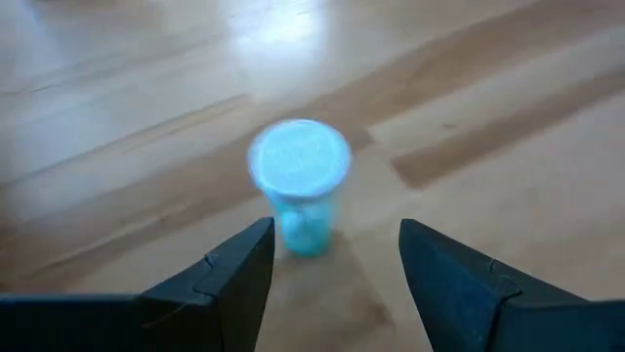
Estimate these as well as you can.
Input: How much greater is the camera distance to point (153, 224) than to the pale green-white bottle located at (299, 186)? (in cm)
Output: 5.9 centimeters
Input: what is distance of point (171, 180) to the camera
(in cm)
Output: 16.3 centimeters
Input: Point (289, 146) from the pale green-white bottle located at (299, 186), distance? (in cm)
Output: 1.4 centimeters
Input: I need to know which is nearer the camera, point (222, 43) or point (148, 274).
Output: point (148, 274)
Input: Between point (222, 43) and point (597, 77), how far is it? (in cm)
Output: 23.6 centimeters
Input: Range to point (597, 77)? (in cm)
Output: 18.7 centimeters
